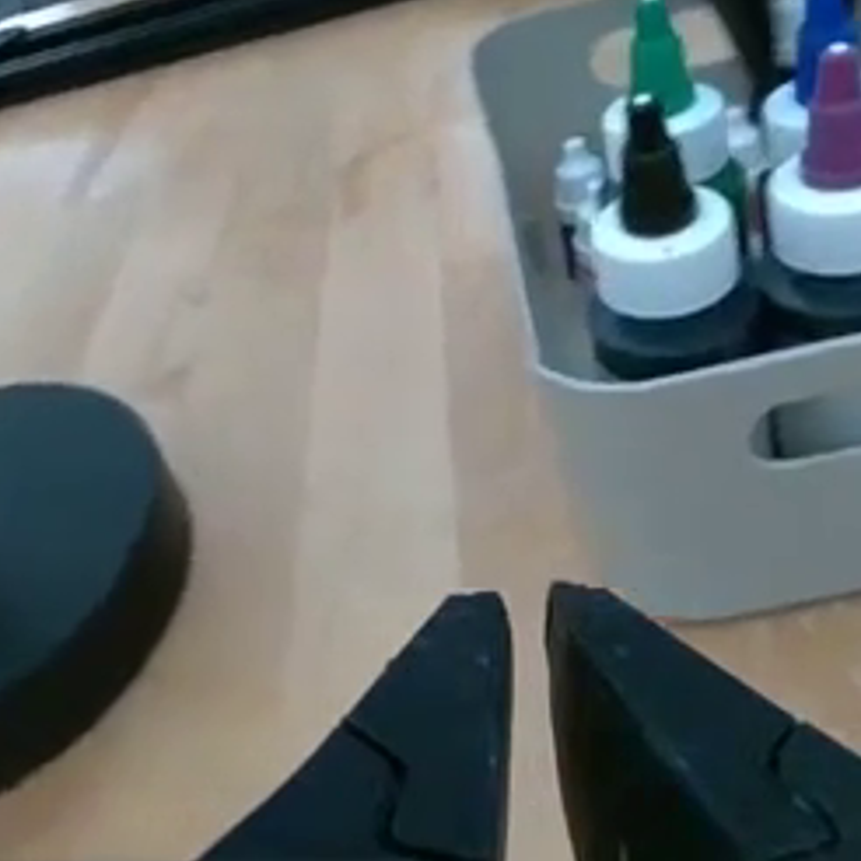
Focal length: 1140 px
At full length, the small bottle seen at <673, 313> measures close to 4.5 centimetres.
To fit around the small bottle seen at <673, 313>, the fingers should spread 2.6 centimetres.
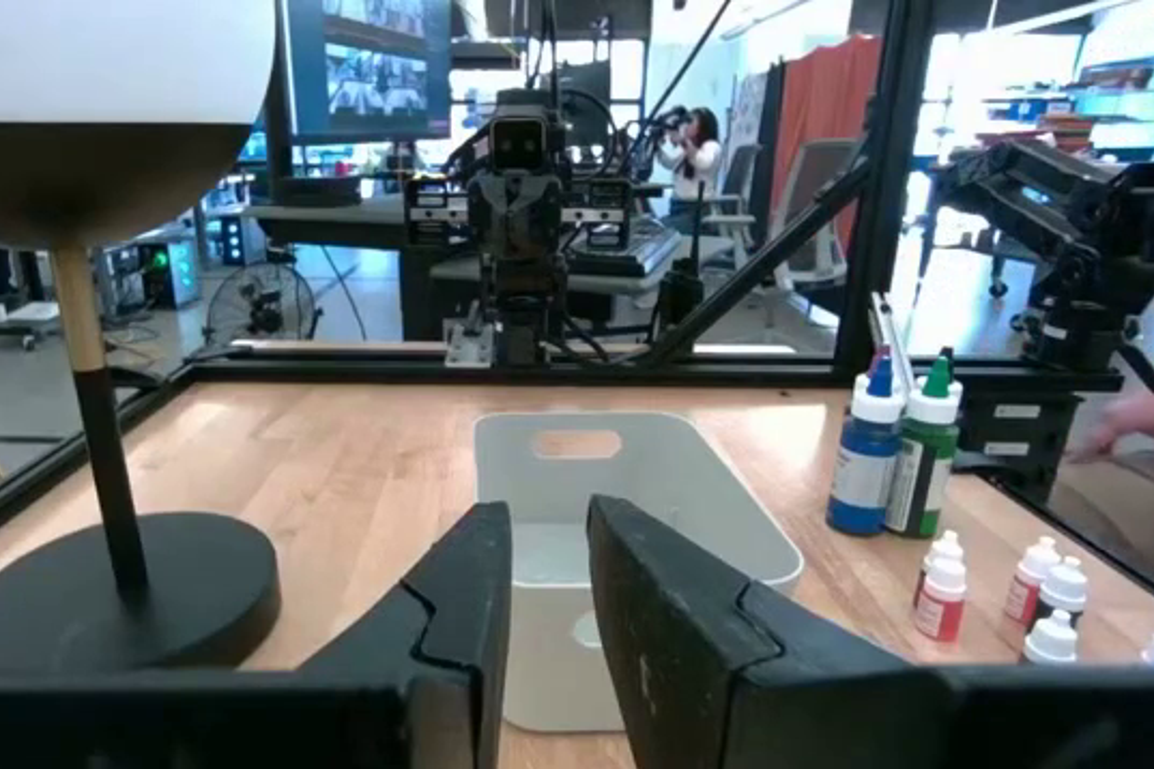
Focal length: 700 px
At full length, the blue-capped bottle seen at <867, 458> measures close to 11.6 centimetres.
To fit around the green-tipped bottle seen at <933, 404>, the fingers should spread 3.5 centimetres.
